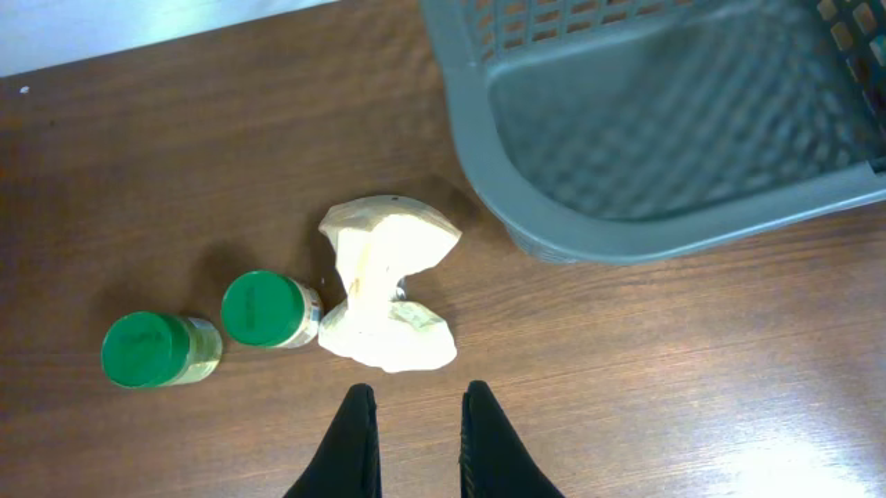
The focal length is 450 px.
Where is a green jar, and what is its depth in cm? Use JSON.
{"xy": [161, 347], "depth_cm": 38.5}
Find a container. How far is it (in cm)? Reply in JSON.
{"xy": [272, 306], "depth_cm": 38.6}
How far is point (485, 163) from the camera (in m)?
0.193
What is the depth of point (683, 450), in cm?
41.0
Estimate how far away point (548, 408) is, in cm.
42.8
